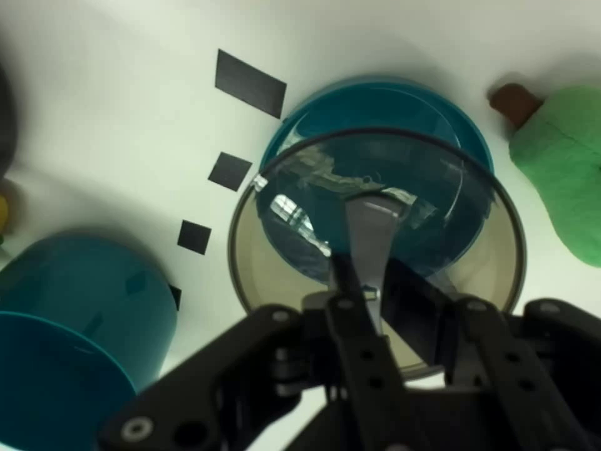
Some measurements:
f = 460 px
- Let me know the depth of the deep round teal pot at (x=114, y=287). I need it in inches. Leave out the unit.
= 9.8
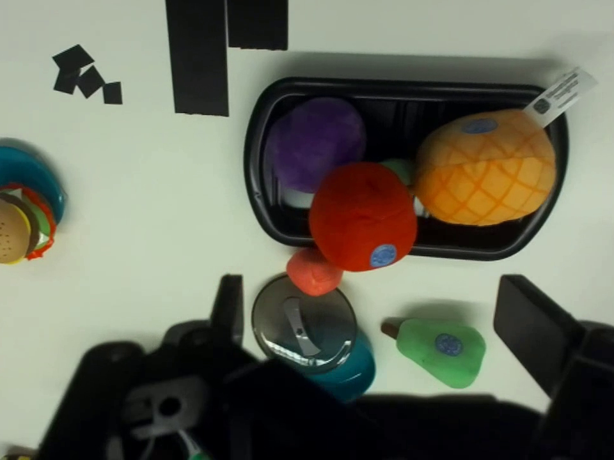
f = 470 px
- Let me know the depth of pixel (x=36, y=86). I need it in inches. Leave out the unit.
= 16.5
